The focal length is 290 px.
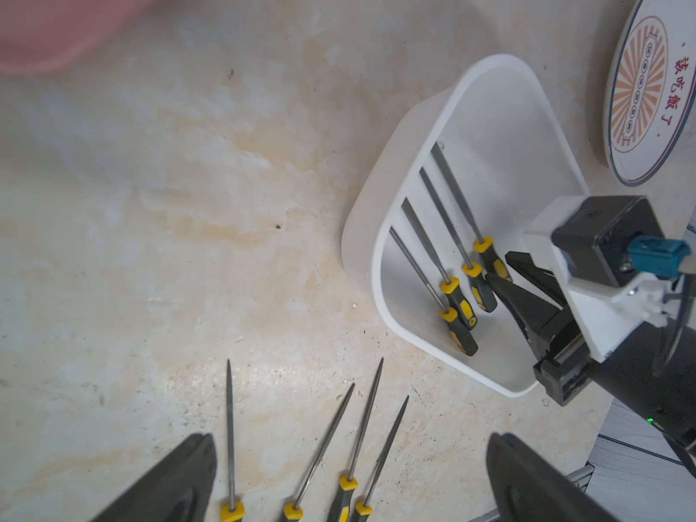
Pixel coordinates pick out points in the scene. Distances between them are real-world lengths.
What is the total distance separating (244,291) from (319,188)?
0.261 feet

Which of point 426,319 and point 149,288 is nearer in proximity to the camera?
point 149,288

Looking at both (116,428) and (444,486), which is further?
(444,486)

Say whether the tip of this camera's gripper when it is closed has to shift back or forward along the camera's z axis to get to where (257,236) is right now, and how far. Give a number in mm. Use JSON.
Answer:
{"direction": "forward", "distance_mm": 89}

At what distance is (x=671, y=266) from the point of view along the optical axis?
0.136 meters

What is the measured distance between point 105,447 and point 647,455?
0.878 m

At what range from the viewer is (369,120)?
0.657 ft

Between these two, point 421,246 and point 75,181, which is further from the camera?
point 421,246

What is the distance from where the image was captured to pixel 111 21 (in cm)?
12.5

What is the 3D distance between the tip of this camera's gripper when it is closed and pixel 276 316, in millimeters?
118

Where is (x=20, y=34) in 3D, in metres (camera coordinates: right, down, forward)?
(-0.131, -0.085, 0.116)

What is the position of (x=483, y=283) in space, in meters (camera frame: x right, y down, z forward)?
(0.126, 0.021, 0.277)

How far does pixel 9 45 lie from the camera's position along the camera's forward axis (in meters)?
0.115

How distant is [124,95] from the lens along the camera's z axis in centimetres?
13.7

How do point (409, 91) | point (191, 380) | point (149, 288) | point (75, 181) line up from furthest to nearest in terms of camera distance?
point (409, 91)
point (191, 380)
point (149, 288)
point (75, 181)

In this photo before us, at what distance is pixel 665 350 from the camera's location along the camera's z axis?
153mm

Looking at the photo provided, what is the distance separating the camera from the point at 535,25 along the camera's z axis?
0.253 metres

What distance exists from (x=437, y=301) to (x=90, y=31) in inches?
10.46

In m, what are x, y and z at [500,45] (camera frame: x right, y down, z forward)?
(0.120, -0.159, 0.240)

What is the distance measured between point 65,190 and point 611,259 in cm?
25.9

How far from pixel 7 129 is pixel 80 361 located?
0.107 m

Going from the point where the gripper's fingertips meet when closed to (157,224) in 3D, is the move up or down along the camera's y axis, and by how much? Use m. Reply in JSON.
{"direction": "up", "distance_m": 0.072}

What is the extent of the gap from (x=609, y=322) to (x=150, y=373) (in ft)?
0.871

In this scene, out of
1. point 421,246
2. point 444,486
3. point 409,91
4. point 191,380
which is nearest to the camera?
point 191,380

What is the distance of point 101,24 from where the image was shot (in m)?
0.124

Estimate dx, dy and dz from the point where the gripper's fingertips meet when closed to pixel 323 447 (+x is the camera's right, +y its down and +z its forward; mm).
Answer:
(-18, 97, 152)

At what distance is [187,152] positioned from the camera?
15.4 centimetres
